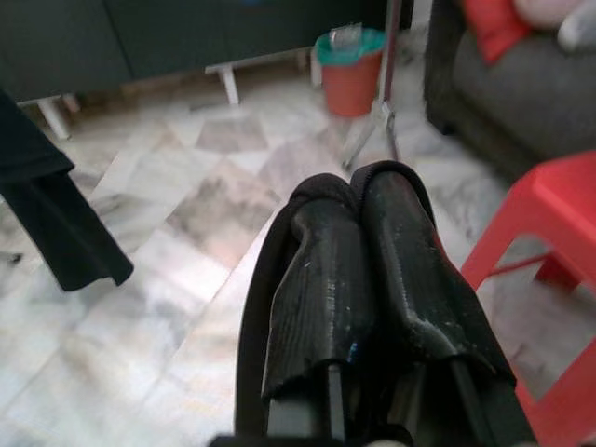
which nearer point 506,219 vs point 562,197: point 562,197
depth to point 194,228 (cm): 111.1
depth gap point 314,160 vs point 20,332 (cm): 36.5
